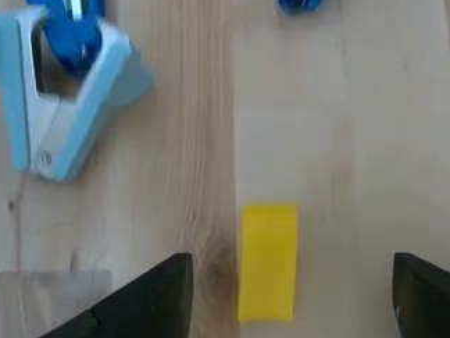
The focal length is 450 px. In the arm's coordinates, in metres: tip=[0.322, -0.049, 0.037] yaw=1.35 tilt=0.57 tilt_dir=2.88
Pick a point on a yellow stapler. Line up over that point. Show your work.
Yellow stapler: pixel (268, 262)
Spot straight below the gripper: (285, 277)
Offset right in the image ≈ -0.005 m
Offset up in the image ≈ 0.005 m
Image right, in the arm's axes = (cos(yaw), sin(yaw)) = (cos(1.35), sin(1.35)) = (0.219, 0.976)
Image up, in the arm's axes = (-sin(yaw), cos(yaw)) = (-0.976, 0.219)
Move = offset right × image right + offset up × image up = -0.005 × (0.219, 0.976) + 0.005 × (-0.976, 0.219) = (-0.006, -0.004) m
Target = tip + move = (0.322, -0.049) + (-0.006, -0.004) = (0.316, -0.053) m
Length of the move = √((-0.006)² + (-0.004)²) = 0.007 m
Lined up already (within 0.02 m)? 0.007 < 0.02, so yes
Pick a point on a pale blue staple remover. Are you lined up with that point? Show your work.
Pale blue staple remover: pixel (56, 127)
Spot straight below the gripper: (285, 277)
Offset right in the image ≈ -0.075 m
Offset up in the image ≈ 0.049 m
Image right, in the arm's axes = (cos(yaw), sin(yaw)) = (cos(1.35), sin(1.35)) = (0.219, 0.976)
Image up, in the arm's axes = (-sin(yaw), cos(yaw)) = (-0.976, 0.219)
Move = offset right × image right + offset up × image up = -0.075 × (0.219, 0.976) + 0.049 × (-0.976, 0.219) = (-0.064, -0.062) m
Target = tip + move = (0.322, -0.049) + (-0.064, -0.062) = (0.258, -0.111) m
Length of the move = √((-0.064)² + (-0.062)²) = 0.089 m
Lined up (within 0.02 m)? 0.089 ≥ 0.02, so no
